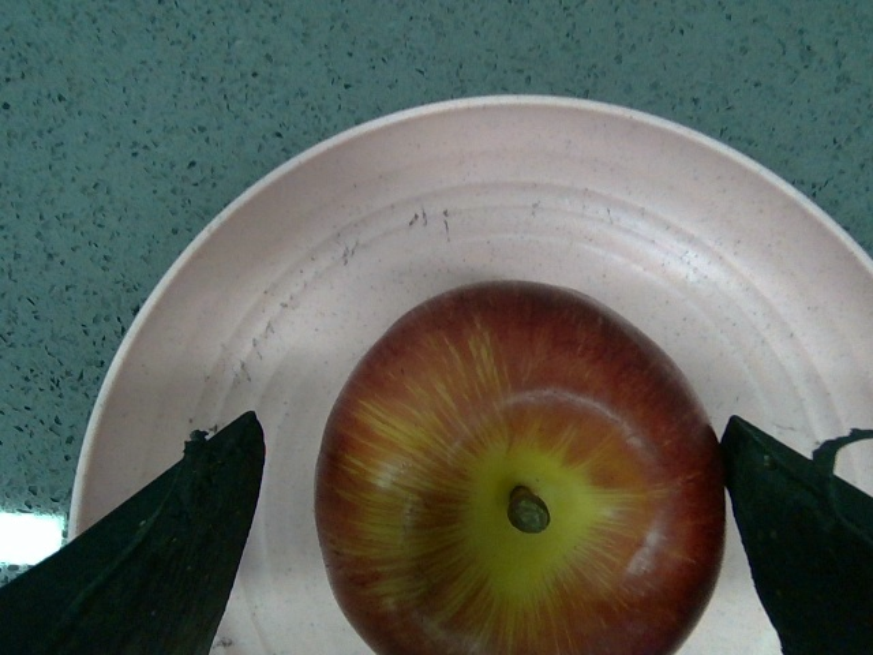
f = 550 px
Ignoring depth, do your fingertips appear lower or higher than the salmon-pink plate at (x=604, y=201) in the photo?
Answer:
lower
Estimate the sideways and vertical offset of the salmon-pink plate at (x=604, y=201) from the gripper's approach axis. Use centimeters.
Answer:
3.9 cm right, 2.1 cm up
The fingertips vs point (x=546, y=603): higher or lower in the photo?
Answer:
higher
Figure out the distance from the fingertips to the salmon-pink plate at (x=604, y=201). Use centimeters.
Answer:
9.0 cm
